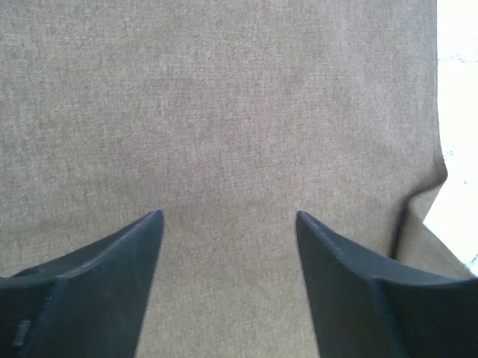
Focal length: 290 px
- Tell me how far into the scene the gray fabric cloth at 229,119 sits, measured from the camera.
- approximately 0.260 meters
